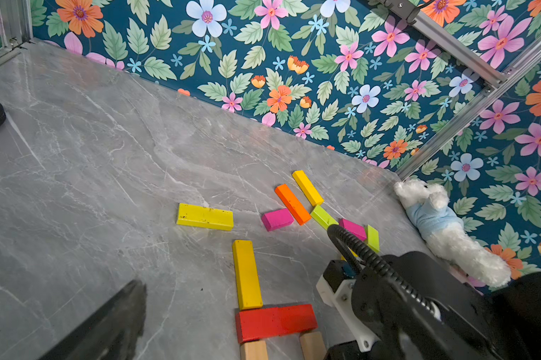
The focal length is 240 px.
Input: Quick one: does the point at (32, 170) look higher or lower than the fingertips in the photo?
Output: higher
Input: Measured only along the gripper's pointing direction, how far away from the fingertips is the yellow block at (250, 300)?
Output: approx. 5.6 inches
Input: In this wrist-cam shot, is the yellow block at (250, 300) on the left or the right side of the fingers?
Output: left
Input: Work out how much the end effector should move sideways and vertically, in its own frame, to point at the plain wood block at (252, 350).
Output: 0.6 inches left; 9.1 inches down
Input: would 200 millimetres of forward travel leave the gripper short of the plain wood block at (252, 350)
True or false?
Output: false
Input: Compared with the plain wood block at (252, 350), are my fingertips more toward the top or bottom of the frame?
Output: top
